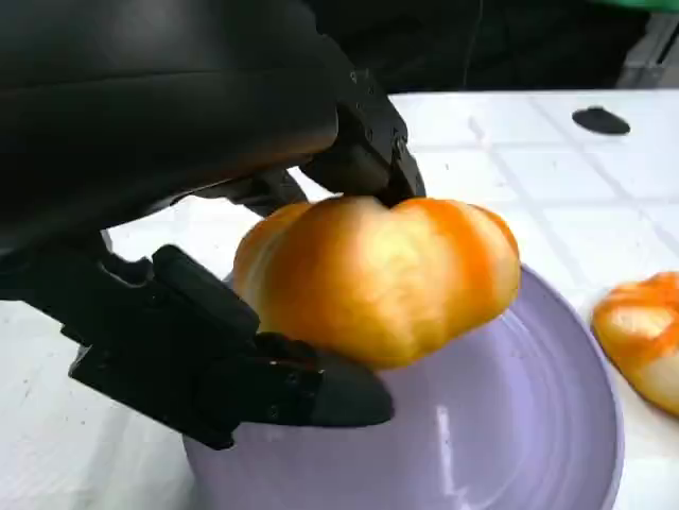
Looking at the spot at (515, 404) and the spot at (620, 163), the camera sits closer to the spot at (515, 404).
The depth at the spot at (196, 493) is 177 mm.
Comparing the spot at (422, 424) with the spot at (555, 160), the nearer to the camera is the spot at (422, 424).
The picture puts the spot at (629, 253) at a depth of 299 mm.
Seen from the camera, the spot at (418, 101) lies at a depth of 468 mm.
